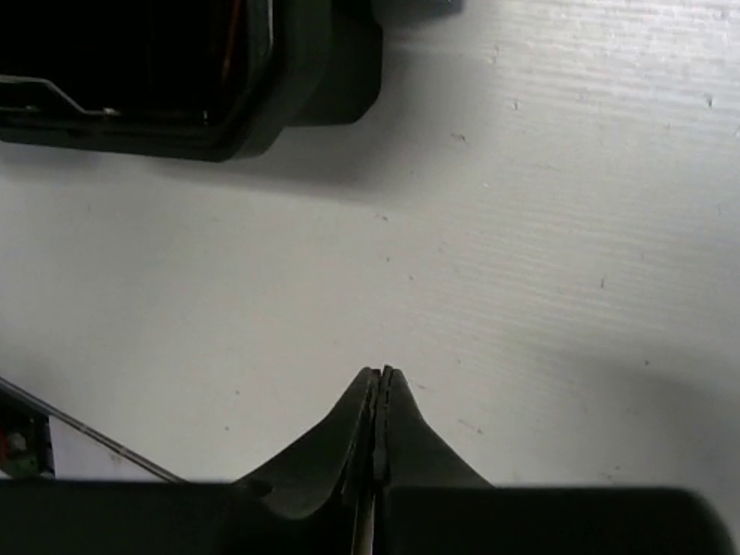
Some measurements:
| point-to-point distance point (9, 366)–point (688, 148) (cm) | 61 |
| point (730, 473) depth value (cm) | 25 |
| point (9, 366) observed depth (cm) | 59 |
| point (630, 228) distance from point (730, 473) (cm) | 12 |
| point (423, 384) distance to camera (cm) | 33 |
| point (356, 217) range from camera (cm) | 33 |
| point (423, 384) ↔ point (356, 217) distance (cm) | 10 |
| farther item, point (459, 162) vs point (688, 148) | point (459, 162) |
